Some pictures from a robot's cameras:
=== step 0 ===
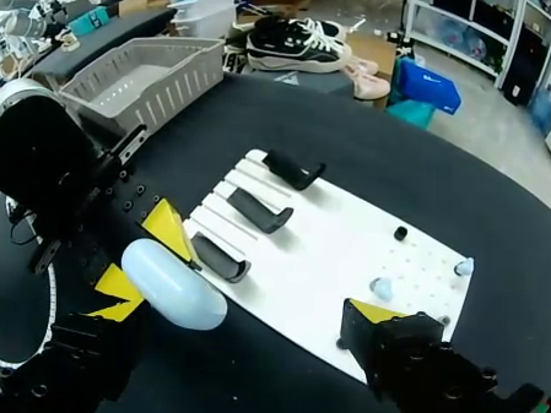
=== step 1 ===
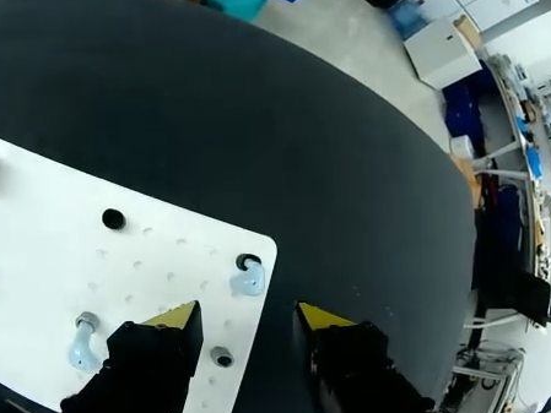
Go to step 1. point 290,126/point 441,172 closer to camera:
Point 290,126
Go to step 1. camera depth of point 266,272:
0.159 m
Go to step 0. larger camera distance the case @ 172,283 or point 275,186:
Point 275,186
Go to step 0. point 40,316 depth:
0.210 m
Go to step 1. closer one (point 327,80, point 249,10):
Point 327,80
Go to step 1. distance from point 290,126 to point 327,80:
0.079 m
